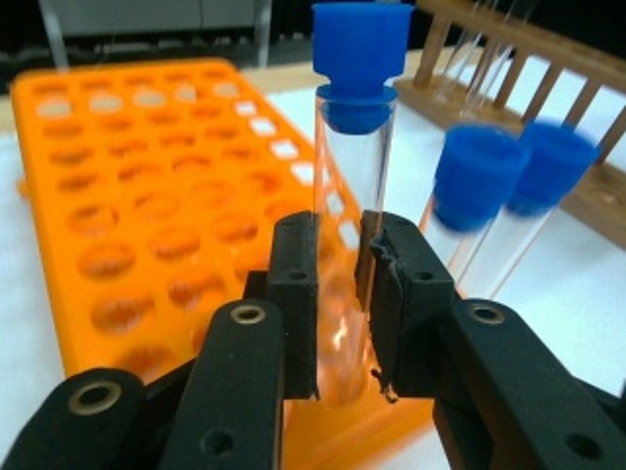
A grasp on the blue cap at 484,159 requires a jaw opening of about 16 mm.
